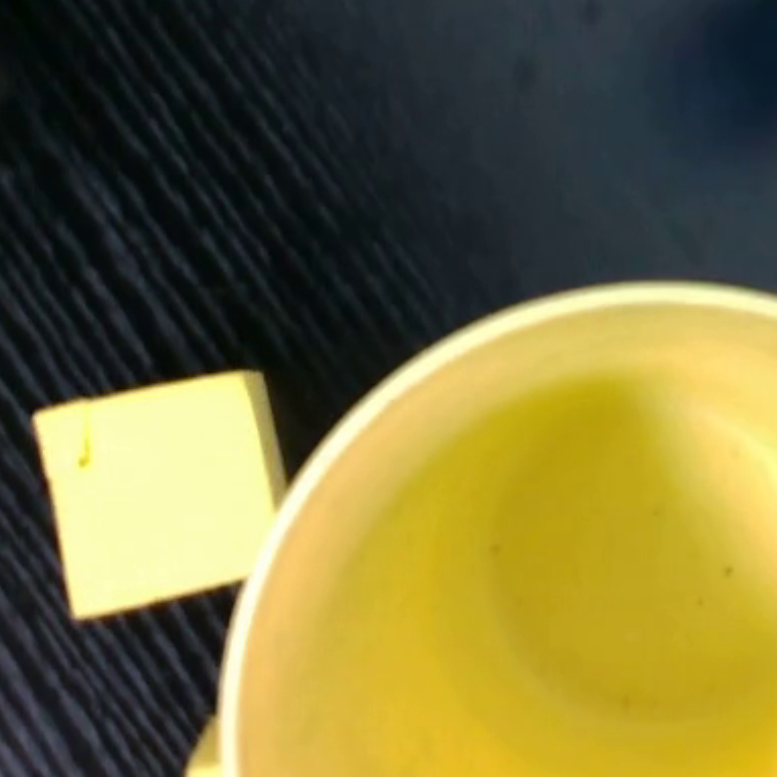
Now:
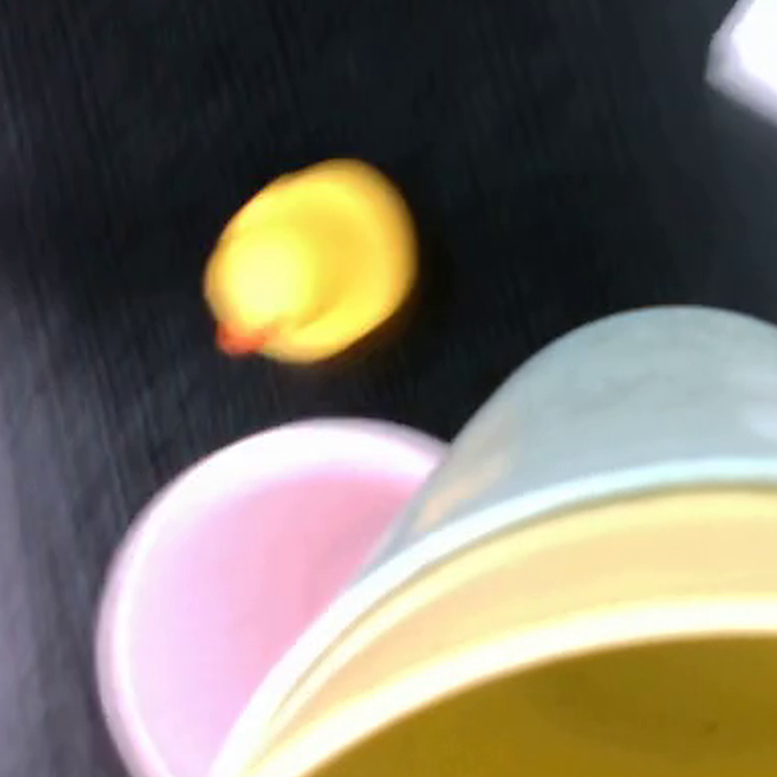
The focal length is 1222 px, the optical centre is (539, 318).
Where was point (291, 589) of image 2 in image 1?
out of view
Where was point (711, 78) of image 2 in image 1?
out of view
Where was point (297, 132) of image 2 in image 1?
out of view
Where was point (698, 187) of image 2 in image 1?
out of view
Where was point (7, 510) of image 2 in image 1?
out of view
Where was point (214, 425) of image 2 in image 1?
out of view
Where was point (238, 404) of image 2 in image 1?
out of view
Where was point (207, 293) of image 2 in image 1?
out of view
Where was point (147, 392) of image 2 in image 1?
out of view
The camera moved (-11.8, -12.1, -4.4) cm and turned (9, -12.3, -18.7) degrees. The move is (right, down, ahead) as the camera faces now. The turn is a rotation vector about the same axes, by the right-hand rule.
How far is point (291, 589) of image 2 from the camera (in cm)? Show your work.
In image 1: out of view, so can't triangulate
Depth by eye ≈ 35.1 cm
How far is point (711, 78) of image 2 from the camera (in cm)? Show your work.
In image 1: out of view, so can't triangulate
Depth by eye ≈ 38.1 cm
